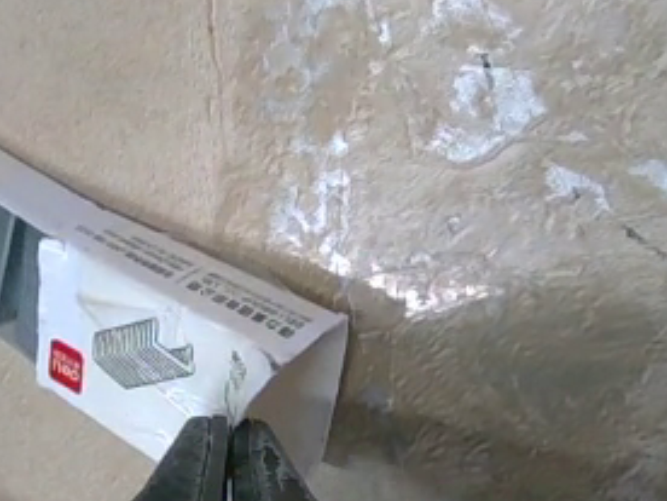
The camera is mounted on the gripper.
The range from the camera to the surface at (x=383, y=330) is 14.9 cm.
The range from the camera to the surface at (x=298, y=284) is 15.6 cm.
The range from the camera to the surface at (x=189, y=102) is 16.1 cm.
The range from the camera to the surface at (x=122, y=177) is 17.2 cm.
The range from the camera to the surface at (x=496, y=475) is 14.3 cm.
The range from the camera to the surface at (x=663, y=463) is 13.0 cm.
